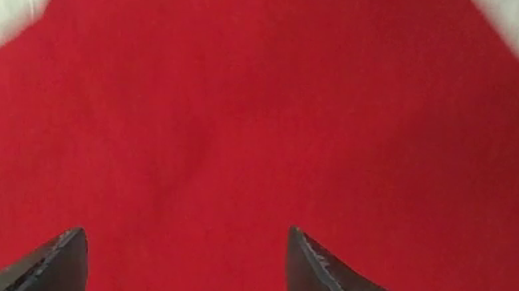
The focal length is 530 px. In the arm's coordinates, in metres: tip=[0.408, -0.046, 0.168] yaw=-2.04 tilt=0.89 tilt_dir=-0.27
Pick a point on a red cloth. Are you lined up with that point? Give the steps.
Red cloth: at (276, 60)
Spot straight below the gripper: (260, 205)
Error right in the image: about 0.008 m
Error up in the image: about 0.083 m
Image right, in the arm's axes = (cos(yaw), sin(yaw)) = (cos(-2.04), sin(-2.04)) = (-0.452, -0.892)
Image up, in the arm's axes = (-sin(yaw), cos(yaw)) = (0.892, -0.452)
Move = error right * image right + error up * image up = 0.008 * (-0.452, -0.892) + 0.083 * (0.892, -0.452) = (0.070, -0.045) m
Goal = tip + move = (0.408, -0.046) + (0.070, -0.045) = (0.478, -0.091) m
Distance to move = sqrt(0.070^2 + (-0.045)^2) = 0.083 m
Lined up (within 0.02 m)? 0.083 >= 0.02, so no
